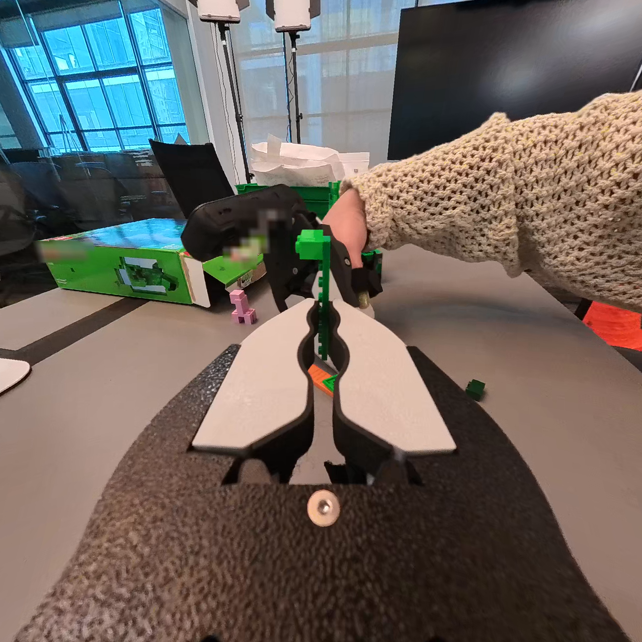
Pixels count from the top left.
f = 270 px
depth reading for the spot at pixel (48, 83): 363.5cm
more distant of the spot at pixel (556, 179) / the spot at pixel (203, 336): The spot at pixel (203, 336)
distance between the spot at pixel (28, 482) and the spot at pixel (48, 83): 593.3cm
